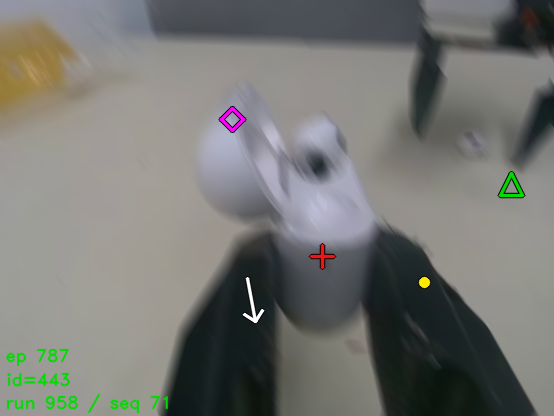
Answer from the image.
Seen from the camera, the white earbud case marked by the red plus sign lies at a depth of 3.0 inches.
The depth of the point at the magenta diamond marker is 3.1 inches.
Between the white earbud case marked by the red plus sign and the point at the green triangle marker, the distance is 9.9 inches.
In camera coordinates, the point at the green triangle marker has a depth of 10.7 inches.
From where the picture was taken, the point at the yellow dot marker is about 2.7 inches away.
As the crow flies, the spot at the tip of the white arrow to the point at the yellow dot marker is 1.2 inches.
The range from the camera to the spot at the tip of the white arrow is 2.5 inches.
